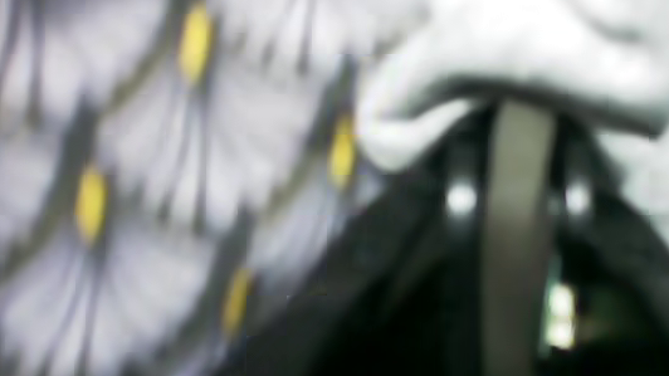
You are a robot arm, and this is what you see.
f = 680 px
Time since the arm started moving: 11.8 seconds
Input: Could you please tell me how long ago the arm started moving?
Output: 11.8 seconds
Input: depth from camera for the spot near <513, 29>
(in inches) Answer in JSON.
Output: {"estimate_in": 3.6}
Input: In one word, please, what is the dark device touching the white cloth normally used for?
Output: Gripping
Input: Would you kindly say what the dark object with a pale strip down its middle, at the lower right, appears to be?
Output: It appears to be the robot's gripper.
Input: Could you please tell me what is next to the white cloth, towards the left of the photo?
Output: A fan-patterned surface
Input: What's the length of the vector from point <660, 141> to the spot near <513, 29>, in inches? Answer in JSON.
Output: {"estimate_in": 1.1}
